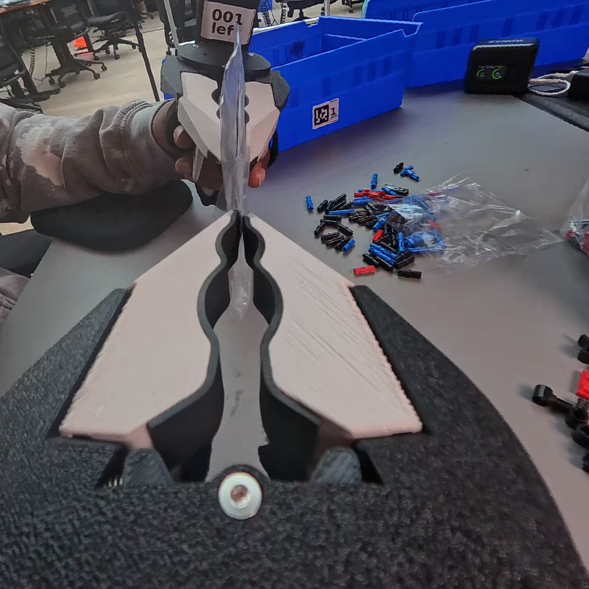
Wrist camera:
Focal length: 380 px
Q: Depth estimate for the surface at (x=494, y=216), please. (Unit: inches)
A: 13.0
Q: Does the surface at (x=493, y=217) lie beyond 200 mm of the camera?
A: Yes.
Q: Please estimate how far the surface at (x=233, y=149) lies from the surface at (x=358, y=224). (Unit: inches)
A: 8.5
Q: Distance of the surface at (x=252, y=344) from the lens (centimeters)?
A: 25.7
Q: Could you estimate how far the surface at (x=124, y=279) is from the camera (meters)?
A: 0.312
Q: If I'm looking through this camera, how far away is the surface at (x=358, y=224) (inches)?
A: 13.5
